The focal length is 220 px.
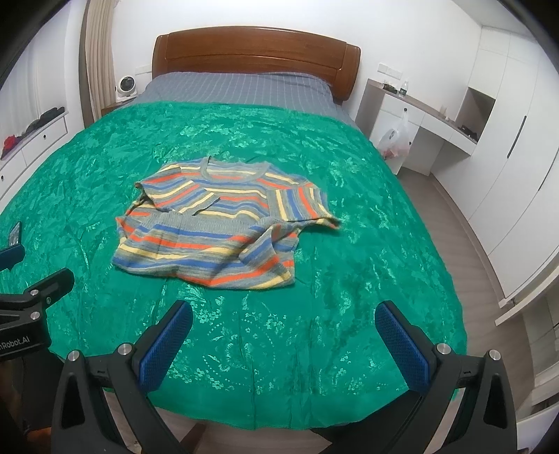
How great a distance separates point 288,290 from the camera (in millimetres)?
325

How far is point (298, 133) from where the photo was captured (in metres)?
0.76

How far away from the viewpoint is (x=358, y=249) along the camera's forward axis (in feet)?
1.36

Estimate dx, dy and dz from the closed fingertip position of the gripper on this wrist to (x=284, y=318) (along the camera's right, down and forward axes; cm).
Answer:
(0.2, 7.8, 16.8)

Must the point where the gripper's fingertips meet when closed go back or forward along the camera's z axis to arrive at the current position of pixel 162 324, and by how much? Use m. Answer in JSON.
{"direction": "back", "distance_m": 0.046}

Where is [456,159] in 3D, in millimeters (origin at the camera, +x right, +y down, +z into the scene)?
(1938, -885, 1669)

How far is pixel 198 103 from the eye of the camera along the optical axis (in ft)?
3.08

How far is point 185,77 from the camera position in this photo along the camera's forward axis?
121.0 centimetres

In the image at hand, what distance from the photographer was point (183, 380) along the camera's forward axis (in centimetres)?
21.6

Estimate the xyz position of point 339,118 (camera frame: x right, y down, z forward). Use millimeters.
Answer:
(344, -719, 1110)

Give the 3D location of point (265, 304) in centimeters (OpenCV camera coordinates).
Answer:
(-2.4, 9.6, 30.5)

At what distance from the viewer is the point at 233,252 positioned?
332 millimetres

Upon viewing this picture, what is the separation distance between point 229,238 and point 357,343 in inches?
10.52

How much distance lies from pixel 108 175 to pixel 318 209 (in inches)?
22.61

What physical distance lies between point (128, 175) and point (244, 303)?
47.6 centimetres

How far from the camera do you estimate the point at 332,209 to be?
0.48 metres

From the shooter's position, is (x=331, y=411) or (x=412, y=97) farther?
(x=412, y=97)

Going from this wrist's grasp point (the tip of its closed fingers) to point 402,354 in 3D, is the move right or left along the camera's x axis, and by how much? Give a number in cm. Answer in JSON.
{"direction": "right", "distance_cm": 5.4}

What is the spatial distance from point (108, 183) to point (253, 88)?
121.9cm

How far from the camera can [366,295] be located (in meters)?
0.34

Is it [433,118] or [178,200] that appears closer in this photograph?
[178,200]

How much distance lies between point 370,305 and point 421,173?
2.60 meters

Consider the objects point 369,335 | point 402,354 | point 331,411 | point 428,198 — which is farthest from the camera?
point 428,198

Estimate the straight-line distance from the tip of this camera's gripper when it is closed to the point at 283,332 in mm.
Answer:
183

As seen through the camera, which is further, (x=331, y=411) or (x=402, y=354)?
(x=331, y=411)

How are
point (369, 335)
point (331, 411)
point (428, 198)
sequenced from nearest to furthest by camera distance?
1. point (331, 411)
2. point (369, 335)
3. point (428, 198)

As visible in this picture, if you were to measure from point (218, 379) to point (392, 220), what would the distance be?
0.50 metres
